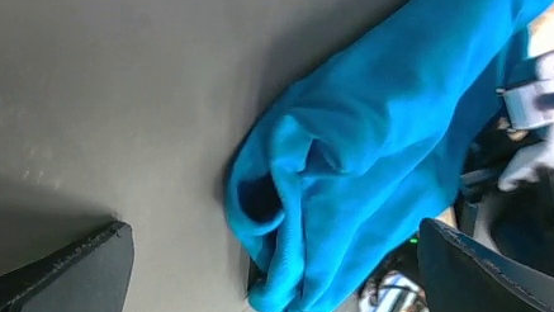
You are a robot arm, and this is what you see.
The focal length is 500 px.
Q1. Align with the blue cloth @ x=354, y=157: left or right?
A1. The answer is right.

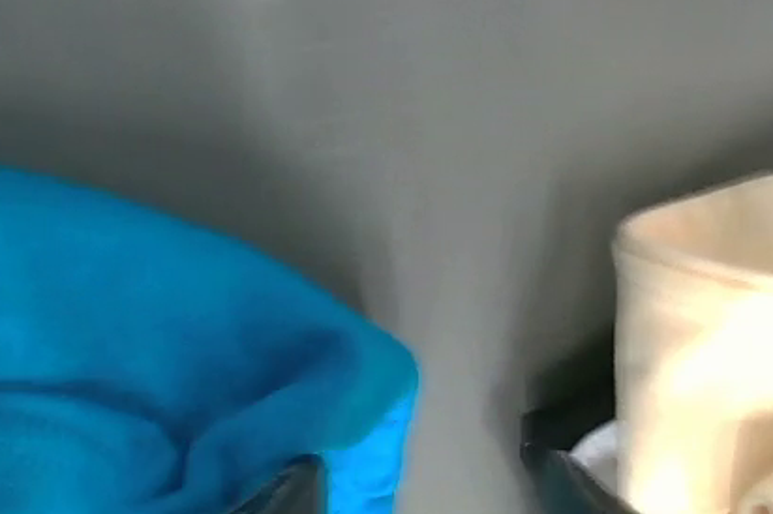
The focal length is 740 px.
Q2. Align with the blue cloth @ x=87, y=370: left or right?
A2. The answer is left.

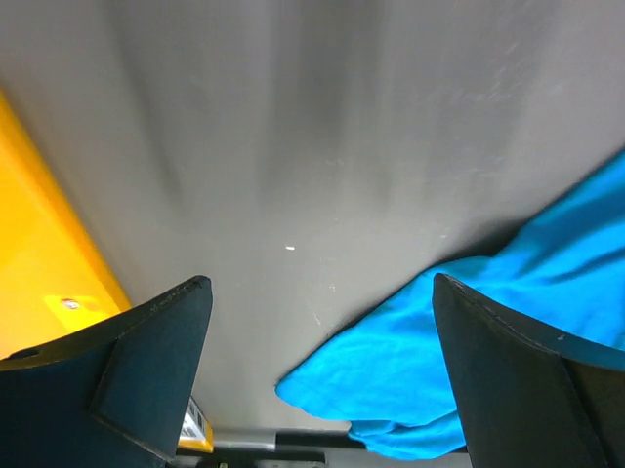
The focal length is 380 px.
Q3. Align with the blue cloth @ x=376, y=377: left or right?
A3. The answer is right.

